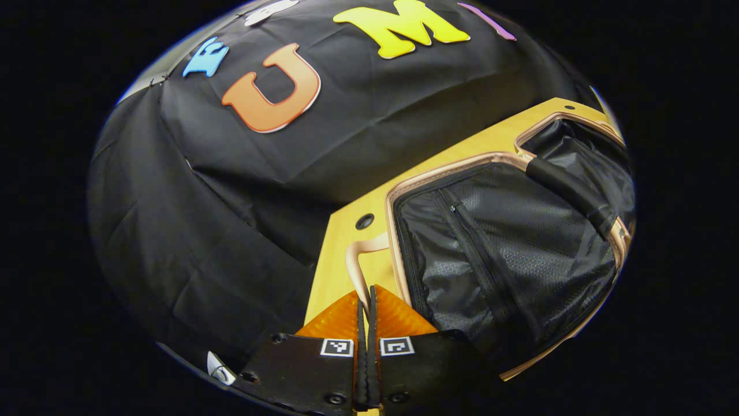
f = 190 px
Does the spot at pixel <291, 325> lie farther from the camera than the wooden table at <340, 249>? yes
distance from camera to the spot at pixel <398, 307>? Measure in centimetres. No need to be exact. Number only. 10
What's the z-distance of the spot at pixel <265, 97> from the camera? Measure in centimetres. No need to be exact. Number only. 36
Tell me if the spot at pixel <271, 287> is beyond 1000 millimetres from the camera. no
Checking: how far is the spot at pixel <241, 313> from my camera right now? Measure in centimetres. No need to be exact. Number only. 37
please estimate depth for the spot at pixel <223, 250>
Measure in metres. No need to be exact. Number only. 0.41
